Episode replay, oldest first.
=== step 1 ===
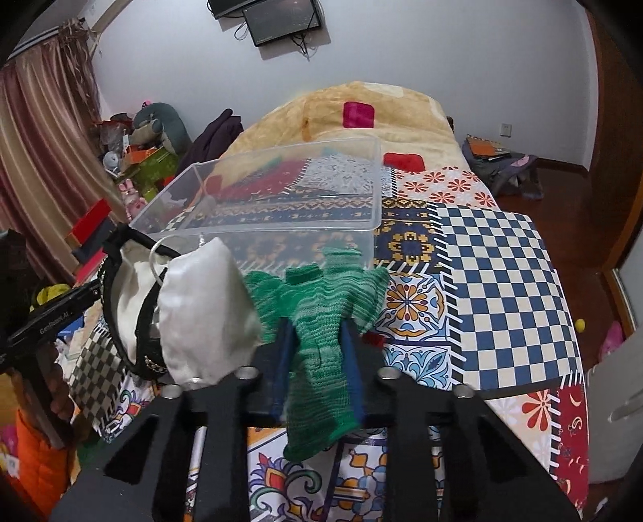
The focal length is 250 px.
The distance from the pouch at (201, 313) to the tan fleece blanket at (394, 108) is 69.2cm.
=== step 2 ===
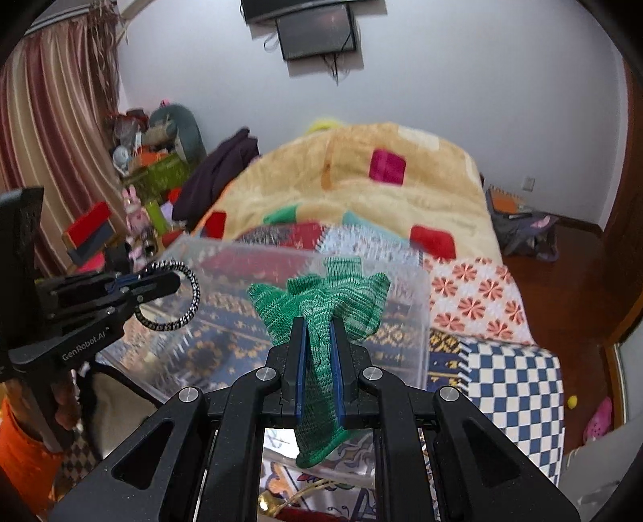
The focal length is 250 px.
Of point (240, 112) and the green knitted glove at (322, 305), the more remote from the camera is point (240, 112).
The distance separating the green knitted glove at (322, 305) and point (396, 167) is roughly 51.9cm.
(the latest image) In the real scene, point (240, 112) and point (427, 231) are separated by 144.2cm, point to point.
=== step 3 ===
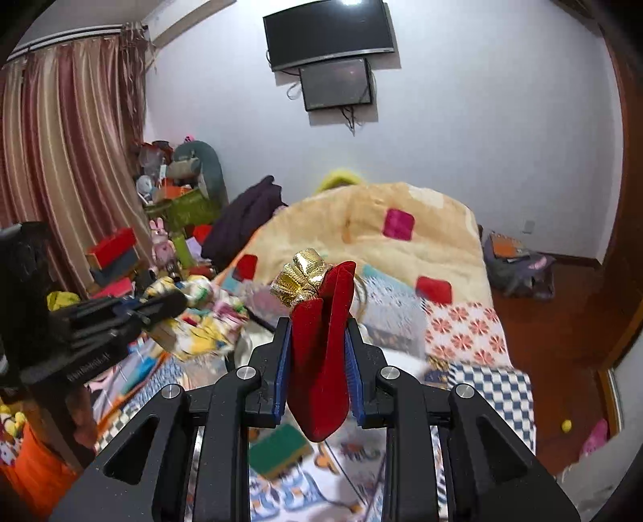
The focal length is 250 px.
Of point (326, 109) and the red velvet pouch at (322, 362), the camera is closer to the red velvet pouch at (322, 362).
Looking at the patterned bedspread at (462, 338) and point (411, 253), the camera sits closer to the patterned bedspread at (462, 338).
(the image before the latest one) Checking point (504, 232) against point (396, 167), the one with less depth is point (396, 167).
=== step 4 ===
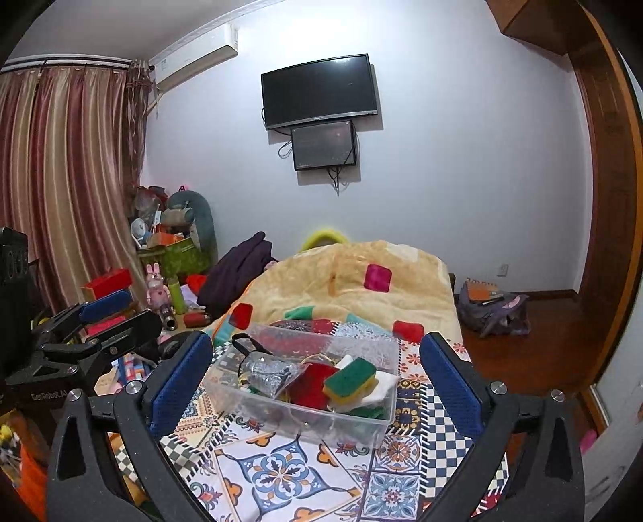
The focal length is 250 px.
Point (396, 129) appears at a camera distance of 129.5cm.
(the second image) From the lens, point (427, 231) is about 42.5cm away.
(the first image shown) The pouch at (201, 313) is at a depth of 11.4cm.
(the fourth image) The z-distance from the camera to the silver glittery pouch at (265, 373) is 30.6cm.
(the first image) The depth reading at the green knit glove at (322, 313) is 11.1cm.
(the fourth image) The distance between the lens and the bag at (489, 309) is 112.6cm.
